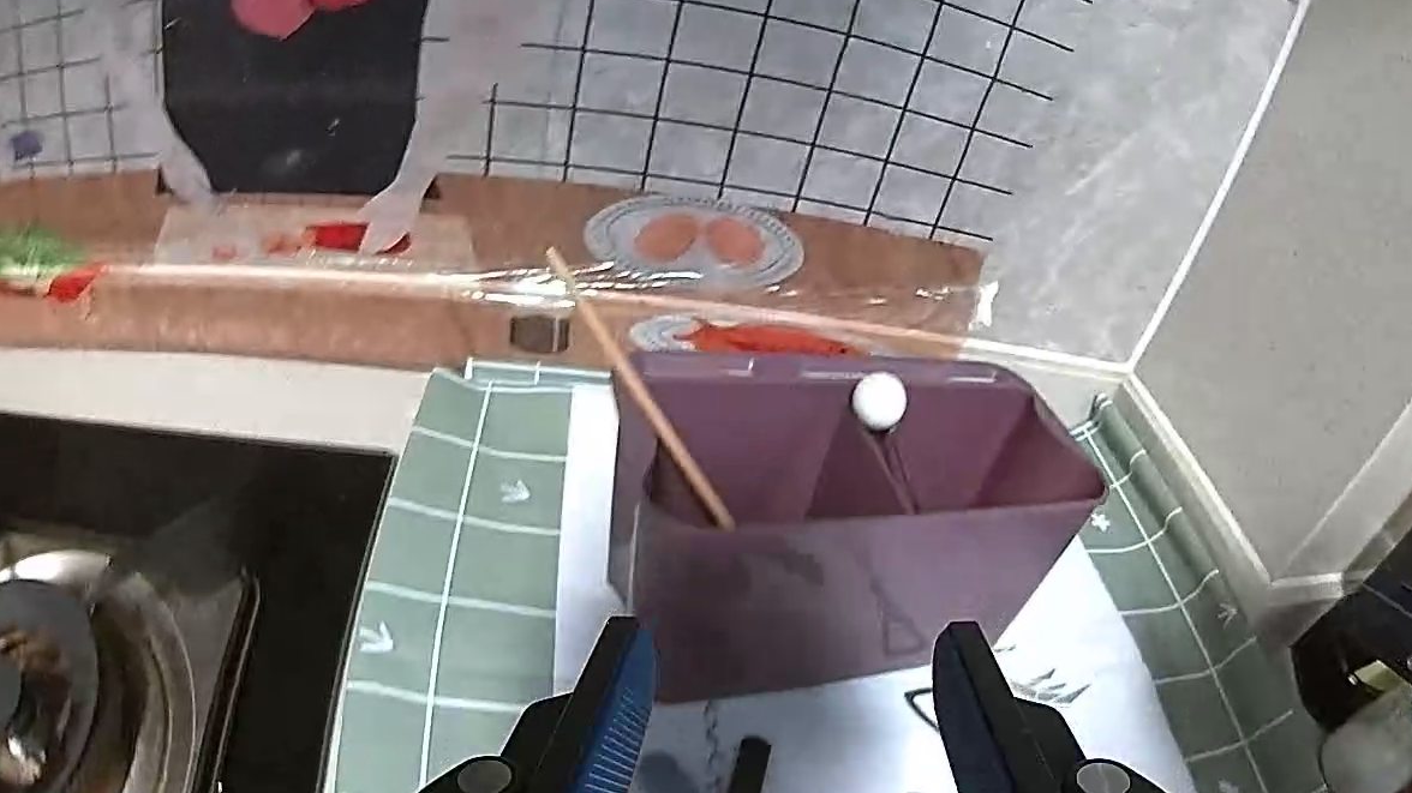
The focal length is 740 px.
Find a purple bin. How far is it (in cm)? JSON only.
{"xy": [823, 582], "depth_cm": 25.2}
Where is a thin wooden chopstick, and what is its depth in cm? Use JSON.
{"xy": [609, 349], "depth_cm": 25.3}
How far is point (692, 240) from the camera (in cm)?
38.2
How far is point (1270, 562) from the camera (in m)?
0.355
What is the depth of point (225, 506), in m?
0.277
